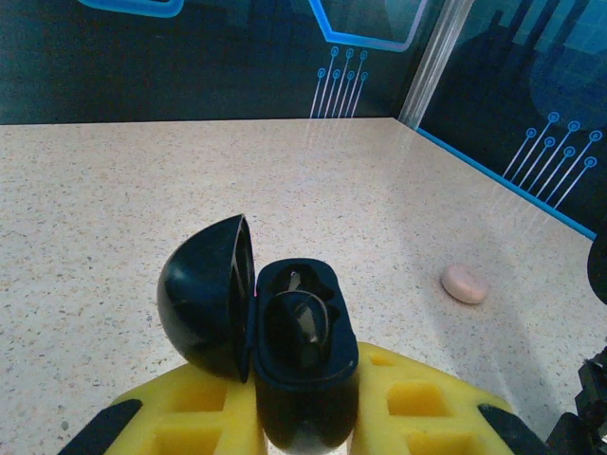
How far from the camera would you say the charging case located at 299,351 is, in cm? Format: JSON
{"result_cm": 6.2}
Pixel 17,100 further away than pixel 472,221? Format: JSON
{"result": false}
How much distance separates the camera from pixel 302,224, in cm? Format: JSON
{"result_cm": 42.8}
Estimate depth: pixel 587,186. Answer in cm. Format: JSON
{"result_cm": 62.2}
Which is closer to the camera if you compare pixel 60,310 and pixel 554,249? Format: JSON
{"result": "pixel 60,310"}
